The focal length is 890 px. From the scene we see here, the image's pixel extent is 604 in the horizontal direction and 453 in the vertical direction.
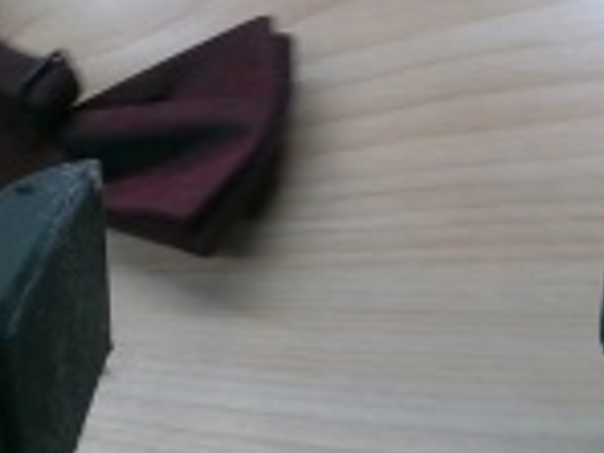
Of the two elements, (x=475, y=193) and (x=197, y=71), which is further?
(x=197, y=71)

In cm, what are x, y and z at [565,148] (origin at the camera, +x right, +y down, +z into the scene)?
(4.7, -1.4, 15.9)

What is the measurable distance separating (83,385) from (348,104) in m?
0.101

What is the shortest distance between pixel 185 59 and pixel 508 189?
7.2cm

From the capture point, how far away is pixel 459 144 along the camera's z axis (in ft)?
0.545

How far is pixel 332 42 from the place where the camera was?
19.4 cm

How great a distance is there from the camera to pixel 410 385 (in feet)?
0.460

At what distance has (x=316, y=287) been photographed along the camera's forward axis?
0.515 ft

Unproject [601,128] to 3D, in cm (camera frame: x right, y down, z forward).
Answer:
(5.4, -1.8, 15.9)

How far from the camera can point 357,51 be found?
19.0 centimetres

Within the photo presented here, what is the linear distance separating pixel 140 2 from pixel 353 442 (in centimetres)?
13.7

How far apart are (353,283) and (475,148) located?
35 millimetres

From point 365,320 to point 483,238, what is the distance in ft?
0.081

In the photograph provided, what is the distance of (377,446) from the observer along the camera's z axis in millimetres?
136

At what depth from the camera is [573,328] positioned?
13.8 centimetres

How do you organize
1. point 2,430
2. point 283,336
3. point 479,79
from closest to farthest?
1. point 2,430
2. point 283,336
3. point 479,79

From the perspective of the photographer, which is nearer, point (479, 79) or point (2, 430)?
point (2, 430)

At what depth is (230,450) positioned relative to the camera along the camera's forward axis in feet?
0.468

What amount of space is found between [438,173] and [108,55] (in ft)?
0.316

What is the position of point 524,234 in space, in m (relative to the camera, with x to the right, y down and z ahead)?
(0.038, 0.001, 0.151)

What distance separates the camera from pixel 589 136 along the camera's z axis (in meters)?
0.159

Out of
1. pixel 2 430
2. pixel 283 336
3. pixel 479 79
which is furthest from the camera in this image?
pixel 479 79
